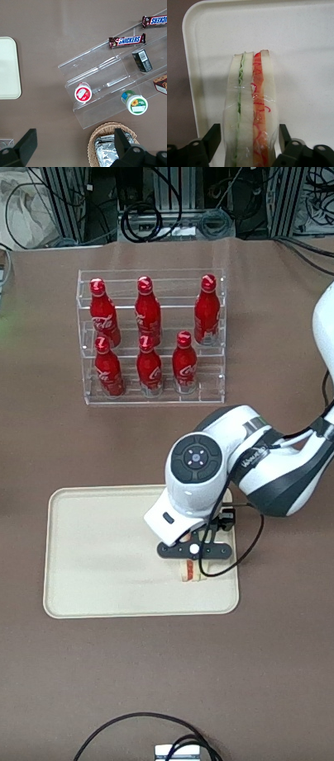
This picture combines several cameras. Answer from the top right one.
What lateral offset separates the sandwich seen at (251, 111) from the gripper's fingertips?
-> Right: 0.4 cm
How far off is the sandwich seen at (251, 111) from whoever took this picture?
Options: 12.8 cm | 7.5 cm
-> 12.8 cm
